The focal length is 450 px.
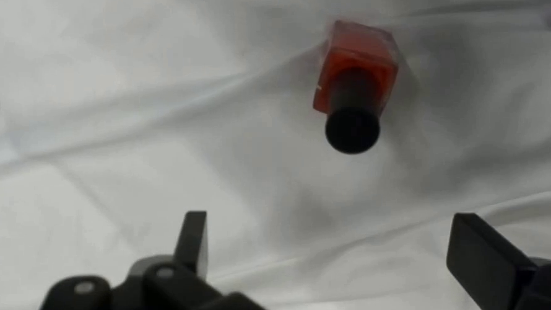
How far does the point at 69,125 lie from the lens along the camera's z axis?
0.256 metres

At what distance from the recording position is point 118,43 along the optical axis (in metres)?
0.231

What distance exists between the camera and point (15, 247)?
307mm

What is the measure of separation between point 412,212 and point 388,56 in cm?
9.6

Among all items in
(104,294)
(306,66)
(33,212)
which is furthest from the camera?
(33,212)

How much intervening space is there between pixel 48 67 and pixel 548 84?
0.246m

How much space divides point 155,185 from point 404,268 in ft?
0.491

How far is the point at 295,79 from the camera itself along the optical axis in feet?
0.735

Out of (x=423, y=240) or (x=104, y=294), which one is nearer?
(x=104, y=294)

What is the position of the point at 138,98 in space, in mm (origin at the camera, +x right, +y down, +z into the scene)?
(-74, -30, 242)

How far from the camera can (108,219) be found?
0.281 meters

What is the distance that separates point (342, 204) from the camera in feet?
0.811

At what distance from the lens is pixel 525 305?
98mm

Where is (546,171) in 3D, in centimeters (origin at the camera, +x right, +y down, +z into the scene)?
(12.4, 0.8, 21.8)

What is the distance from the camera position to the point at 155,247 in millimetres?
284

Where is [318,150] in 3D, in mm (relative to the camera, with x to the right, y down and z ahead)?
(22, -2, 238)

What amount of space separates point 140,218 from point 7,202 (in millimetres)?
96

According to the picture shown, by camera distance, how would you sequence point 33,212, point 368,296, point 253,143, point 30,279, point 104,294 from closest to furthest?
1. point 104,294
2. point 253,143
3. point 368,296
4. point 33,212
5. point 30,279

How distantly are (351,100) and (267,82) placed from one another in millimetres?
83

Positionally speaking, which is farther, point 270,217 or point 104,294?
point 270,217

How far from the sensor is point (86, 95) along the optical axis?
0.809 feet

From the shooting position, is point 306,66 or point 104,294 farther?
point 306,66

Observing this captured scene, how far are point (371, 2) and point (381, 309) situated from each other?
0.570 feet
